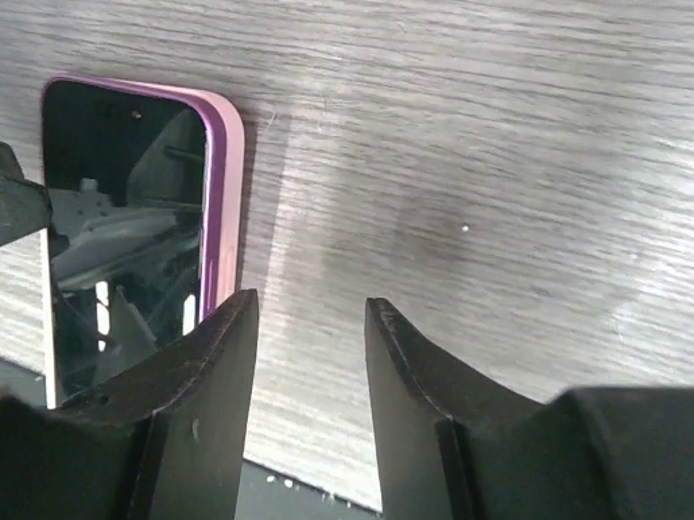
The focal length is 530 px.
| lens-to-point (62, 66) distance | 0.179 m. |
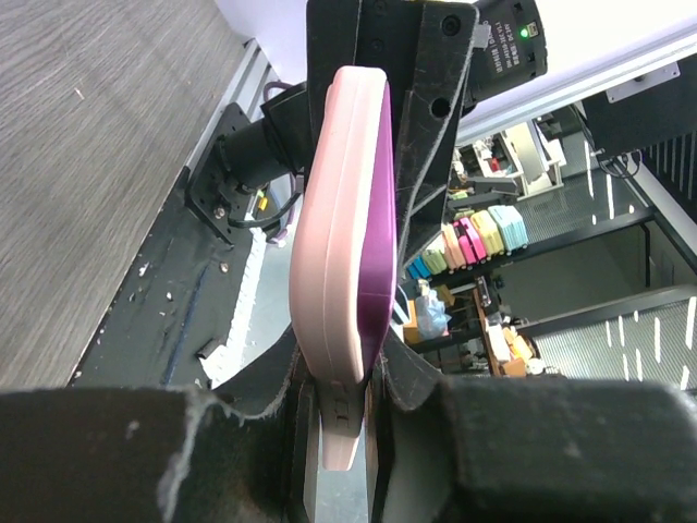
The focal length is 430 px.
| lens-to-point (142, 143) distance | 0.356 m. |
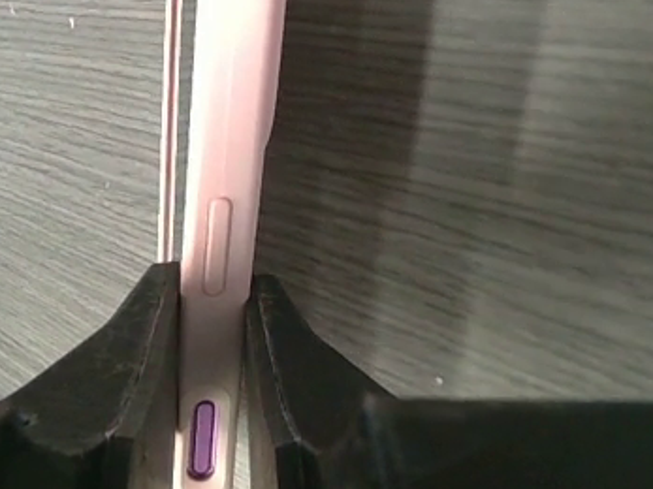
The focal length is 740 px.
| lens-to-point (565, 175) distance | 0.132 m. |
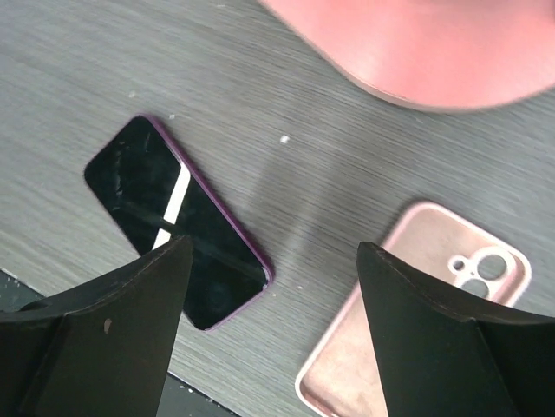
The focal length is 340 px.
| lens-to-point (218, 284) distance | 0.224 m. |
